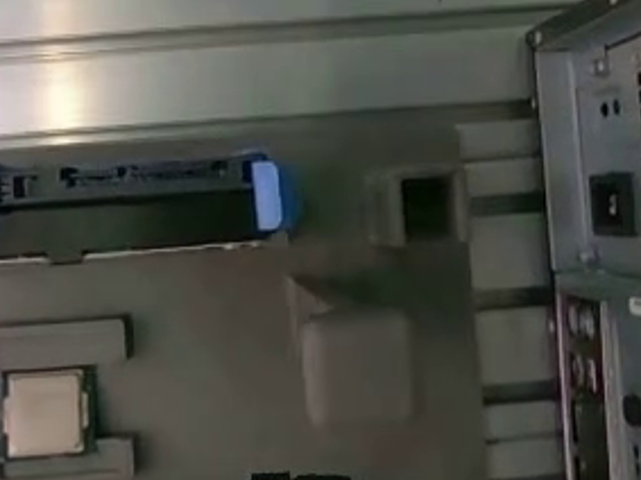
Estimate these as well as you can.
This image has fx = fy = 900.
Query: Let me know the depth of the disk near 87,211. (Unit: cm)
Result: About 21.8 cm
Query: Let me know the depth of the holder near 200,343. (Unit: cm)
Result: About 36.9 cm
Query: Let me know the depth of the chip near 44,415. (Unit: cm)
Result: About 35.3 cm
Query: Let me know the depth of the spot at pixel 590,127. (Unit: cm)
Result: About 36.6 cm
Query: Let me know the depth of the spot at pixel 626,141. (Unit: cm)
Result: About 33.7 cm
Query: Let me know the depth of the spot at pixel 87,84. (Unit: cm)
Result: About 36.8 cm
